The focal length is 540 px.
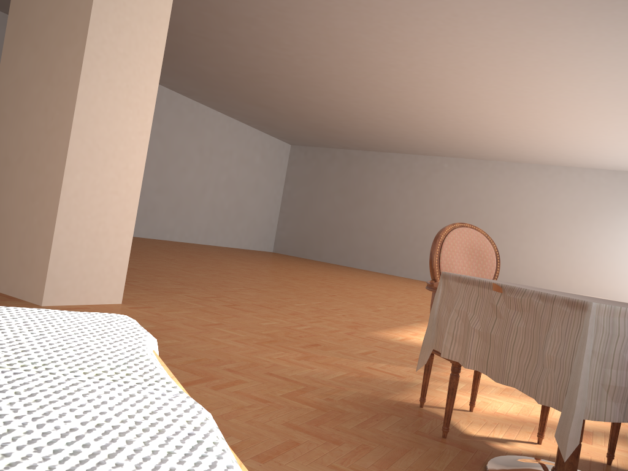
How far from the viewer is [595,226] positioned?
1510cm

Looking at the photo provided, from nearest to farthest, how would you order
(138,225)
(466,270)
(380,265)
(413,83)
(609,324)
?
1. (609,324)
2. (466,270)
3. (413,83)
4. (138,225)
5. (380,265)

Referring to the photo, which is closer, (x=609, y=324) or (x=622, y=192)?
(x=609, y=324)

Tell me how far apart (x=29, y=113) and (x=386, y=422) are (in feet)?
10.2

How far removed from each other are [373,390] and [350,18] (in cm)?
654

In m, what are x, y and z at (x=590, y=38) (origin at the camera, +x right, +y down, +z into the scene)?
(3.71, -2.73, 7.29)

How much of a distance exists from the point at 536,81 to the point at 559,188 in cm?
728

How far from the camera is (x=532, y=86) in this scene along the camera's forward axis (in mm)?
9502

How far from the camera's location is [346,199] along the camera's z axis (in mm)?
18766

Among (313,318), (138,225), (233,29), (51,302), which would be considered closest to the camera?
(51,302)

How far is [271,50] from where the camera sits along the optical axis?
9973 mm

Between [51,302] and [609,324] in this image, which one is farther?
[51,302]

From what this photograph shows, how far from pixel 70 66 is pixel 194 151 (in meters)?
12.3

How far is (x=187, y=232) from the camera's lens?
625 inches

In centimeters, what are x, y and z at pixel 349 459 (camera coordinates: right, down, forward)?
(12, 74, 185)

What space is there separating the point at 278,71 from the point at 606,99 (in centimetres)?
617

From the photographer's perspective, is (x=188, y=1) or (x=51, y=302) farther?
(x=188, y=1)

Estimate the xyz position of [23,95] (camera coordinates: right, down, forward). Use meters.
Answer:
(-2.00, -1.01, 3.75)

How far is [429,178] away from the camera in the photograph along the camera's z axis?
1745 centimetres

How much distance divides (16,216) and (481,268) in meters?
3.02

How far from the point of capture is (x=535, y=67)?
862 centimetres

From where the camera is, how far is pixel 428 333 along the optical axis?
214cm

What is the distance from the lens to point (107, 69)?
144 inches
